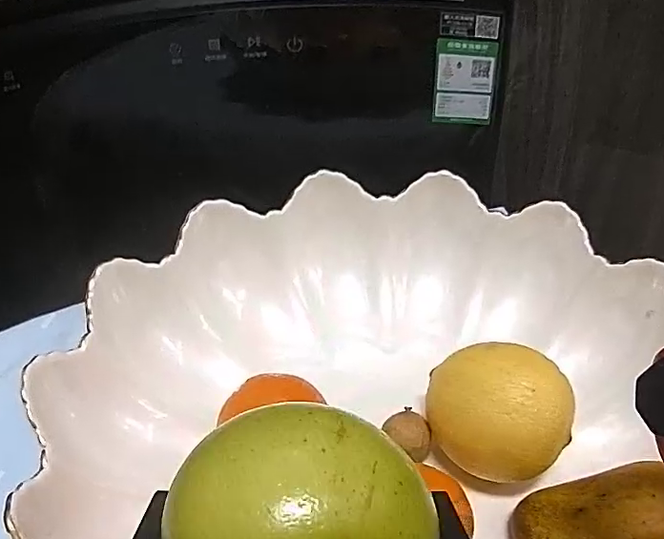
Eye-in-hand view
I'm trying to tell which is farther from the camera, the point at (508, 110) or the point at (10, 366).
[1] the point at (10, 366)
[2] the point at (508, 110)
[2]
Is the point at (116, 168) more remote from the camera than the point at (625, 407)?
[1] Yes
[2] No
[1]
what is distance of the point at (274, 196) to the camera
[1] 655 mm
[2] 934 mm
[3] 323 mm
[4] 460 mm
[4]
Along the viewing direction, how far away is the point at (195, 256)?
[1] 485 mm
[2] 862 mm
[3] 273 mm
[3]
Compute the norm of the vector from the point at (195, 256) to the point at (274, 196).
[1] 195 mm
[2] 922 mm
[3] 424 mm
[1]
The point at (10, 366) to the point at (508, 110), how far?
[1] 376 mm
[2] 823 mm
[1]
